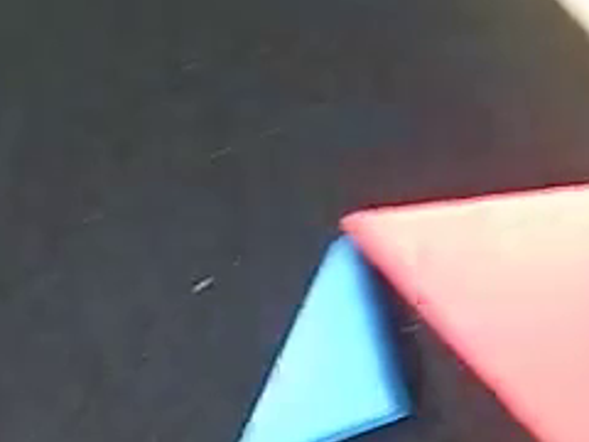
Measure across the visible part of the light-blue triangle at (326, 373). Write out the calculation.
Physical size ≈ 2.6 cm
Opposite edges: (280, 352), (412, 413)
Size in the image = √((412 - 280)² + (413 - 352)²) = 145 px
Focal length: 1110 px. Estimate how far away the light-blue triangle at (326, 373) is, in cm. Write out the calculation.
Depth = focal length · physical size / size in the image = 1110 · 2.6 / 145 = 19.9 cm
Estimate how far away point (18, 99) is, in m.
0.249
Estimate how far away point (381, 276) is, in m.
0.202
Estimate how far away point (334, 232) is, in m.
0.211
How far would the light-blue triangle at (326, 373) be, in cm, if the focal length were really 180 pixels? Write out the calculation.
Depth = focal length · physical size / size in the image = 180 · 2.6 / 145 = 3.2 cm
